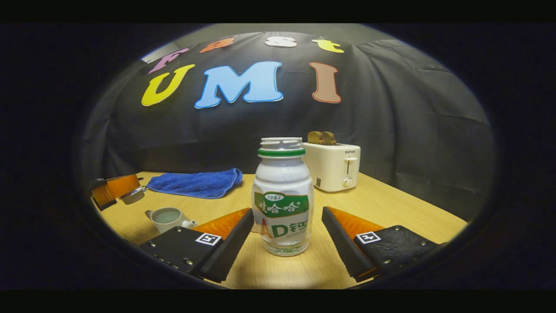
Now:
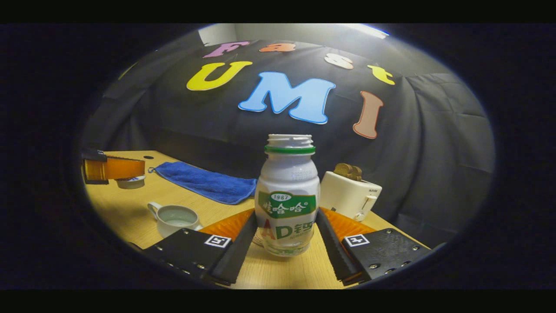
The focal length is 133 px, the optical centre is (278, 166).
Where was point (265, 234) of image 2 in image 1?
moved
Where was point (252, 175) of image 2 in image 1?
[232, 165]
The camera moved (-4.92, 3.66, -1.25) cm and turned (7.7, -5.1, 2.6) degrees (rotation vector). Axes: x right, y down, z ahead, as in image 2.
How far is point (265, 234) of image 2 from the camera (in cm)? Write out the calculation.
Match in image 1: it moved, so can't triangulate
Depth by eye ≈ 12.4 cm
